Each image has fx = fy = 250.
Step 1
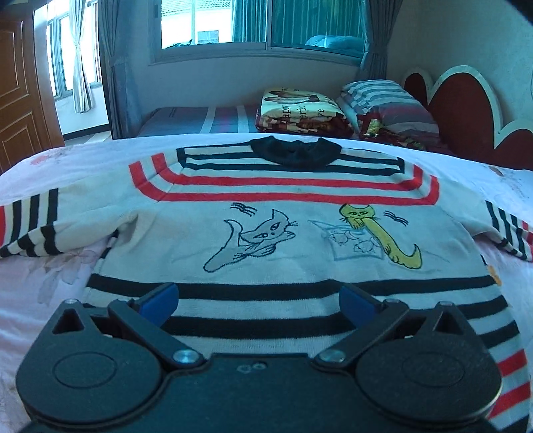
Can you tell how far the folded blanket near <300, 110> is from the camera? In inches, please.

46.1

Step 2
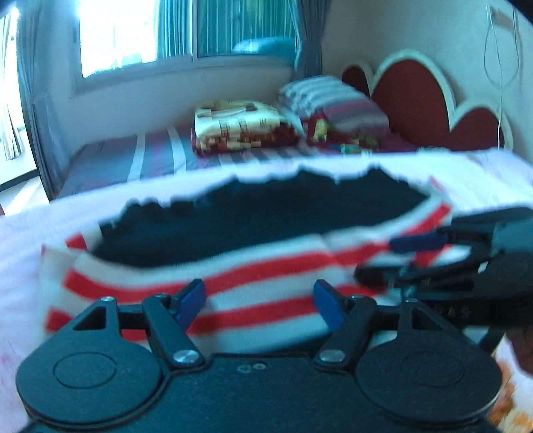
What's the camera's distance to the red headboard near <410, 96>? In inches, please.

46.8

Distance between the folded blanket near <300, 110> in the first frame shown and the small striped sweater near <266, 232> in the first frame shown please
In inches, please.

43.9

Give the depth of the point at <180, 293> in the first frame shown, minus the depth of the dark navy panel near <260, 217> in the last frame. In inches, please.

-2.2

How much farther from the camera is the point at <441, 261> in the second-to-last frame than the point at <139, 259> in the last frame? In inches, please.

1.5

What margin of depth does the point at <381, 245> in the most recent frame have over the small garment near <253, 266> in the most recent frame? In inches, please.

1.0

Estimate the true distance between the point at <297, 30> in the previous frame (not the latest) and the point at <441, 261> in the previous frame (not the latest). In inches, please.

93.2

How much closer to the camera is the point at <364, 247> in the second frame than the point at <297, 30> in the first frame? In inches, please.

60.2

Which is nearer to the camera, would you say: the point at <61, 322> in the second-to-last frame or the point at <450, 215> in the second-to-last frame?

point at <61, 322> in the second-to-last frame

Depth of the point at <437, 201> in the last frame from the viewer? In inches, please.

10.5

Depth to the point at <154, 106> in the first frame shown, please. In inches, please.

63.5

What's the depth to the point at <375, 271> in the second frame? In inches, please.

6.3

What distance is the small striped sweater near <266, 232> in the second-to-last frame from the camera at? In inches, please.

10.1

